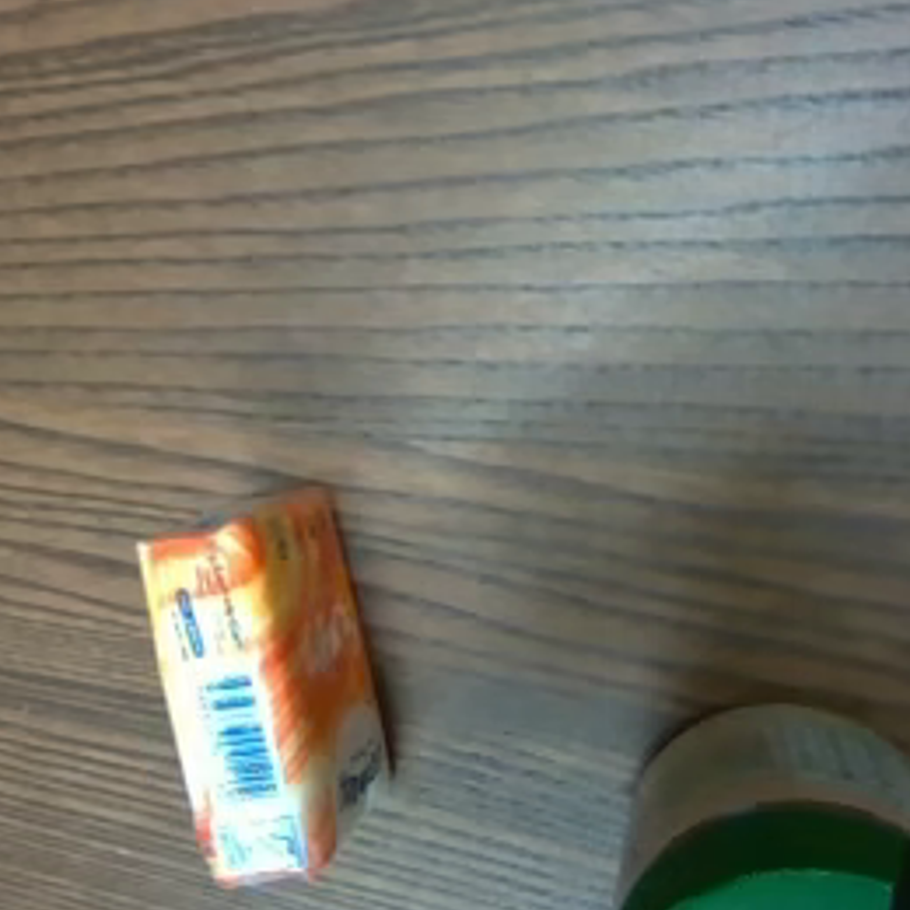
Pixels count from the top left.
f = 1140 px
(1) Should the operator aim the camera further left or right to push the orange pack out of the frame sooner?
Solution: right
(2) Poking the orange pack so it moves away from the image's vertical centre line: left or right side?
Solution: right
